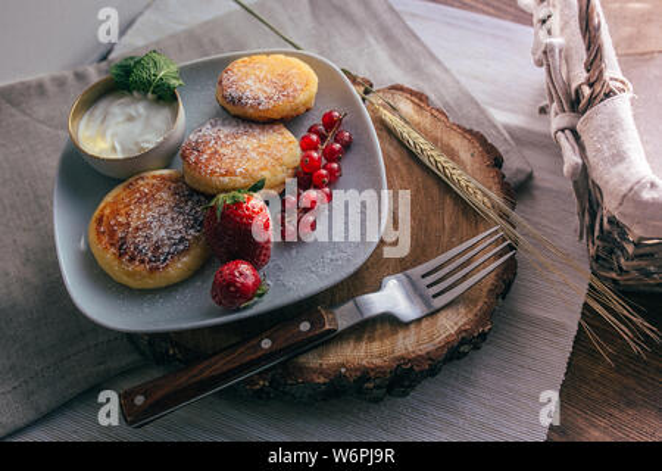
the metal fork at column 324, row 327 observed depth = 16.0 inches
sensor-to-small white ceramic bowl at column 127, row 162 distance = 17.1 inches
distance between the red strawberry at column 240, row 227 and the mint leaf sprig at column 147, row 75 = 4.1 inches
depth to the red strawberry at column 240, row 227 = 15.9 inches
